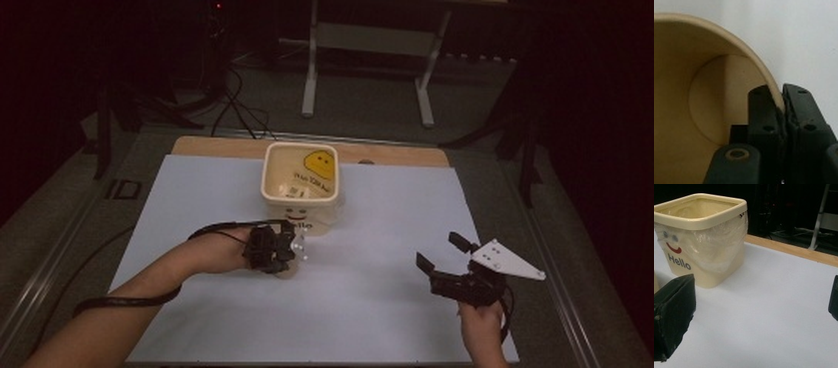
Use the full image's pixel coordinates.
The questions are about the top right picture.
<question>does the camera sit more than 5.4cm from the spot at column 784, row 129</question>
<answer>yes</answer>
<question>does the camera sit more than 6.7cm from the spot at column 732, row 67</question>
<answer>yes</answer>
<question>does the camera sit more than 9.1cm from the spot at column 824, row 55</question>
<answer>yes</answer>
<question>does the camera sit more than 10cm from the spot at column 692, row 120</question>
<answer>yes</answer>
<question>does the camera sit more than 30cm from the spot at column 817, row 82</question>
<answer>no</answer>
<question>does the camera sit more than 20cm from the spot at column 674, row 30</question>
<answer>no</answer>
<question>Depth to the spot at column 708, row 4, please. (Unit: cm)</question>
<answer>18</answer>
